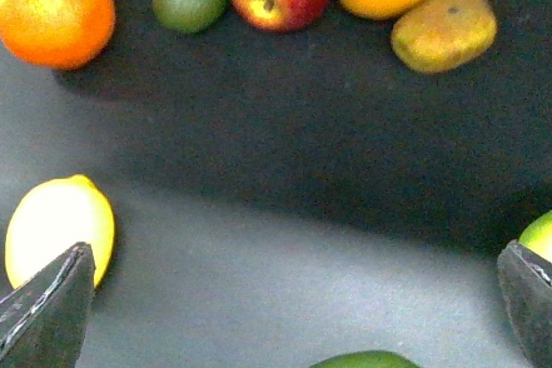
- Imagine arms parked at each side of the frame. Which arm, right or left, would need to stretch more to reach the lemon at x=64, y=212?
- right
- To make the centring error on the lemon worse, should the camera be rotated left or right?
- right
